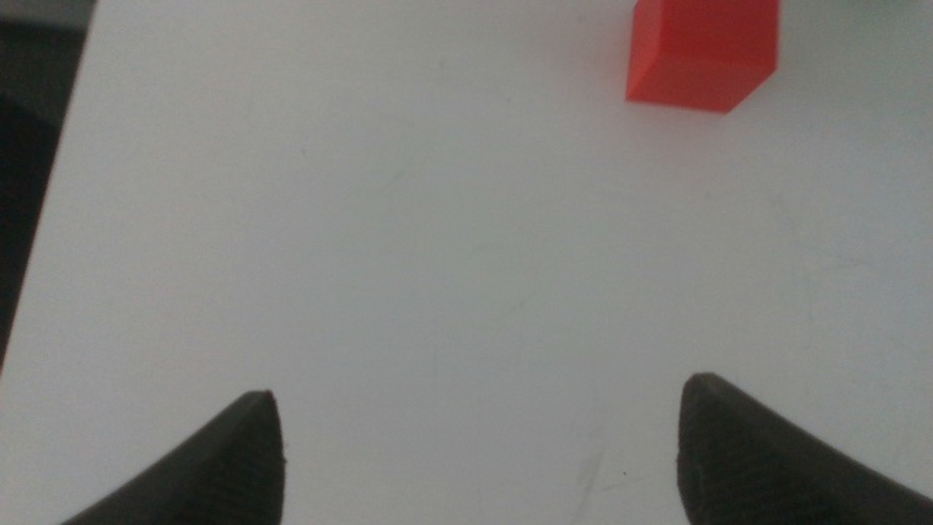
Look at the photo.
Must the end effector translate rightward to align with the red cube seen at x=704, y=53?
yes
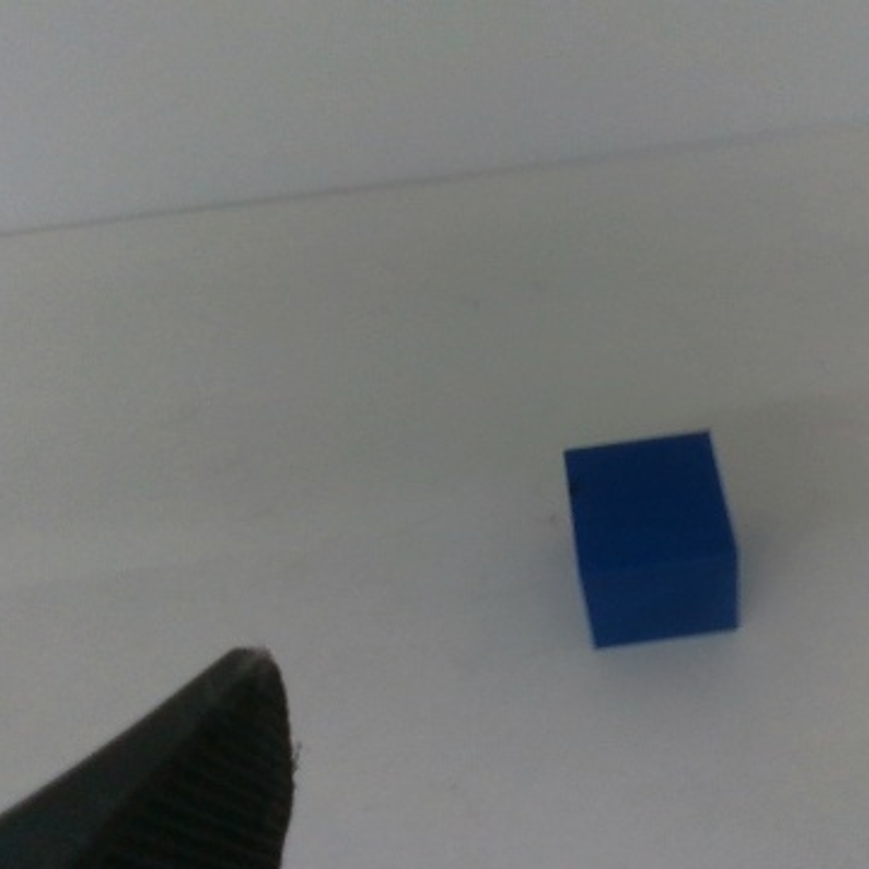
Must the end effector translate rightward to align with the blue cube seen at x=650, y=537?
yes
